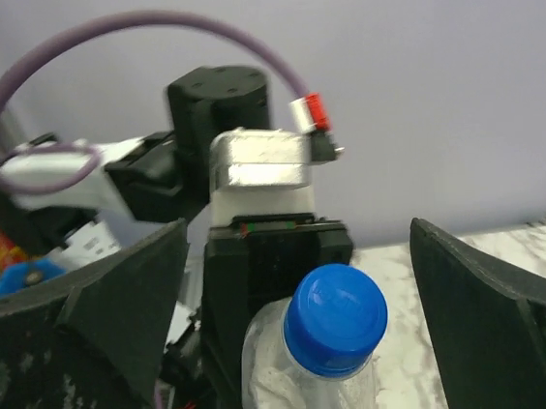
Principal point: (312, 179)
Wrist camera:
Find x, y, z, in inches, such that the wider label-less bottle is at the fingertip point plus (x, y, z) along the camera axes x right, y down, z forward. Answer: (0.2, 1.2, -1.4)
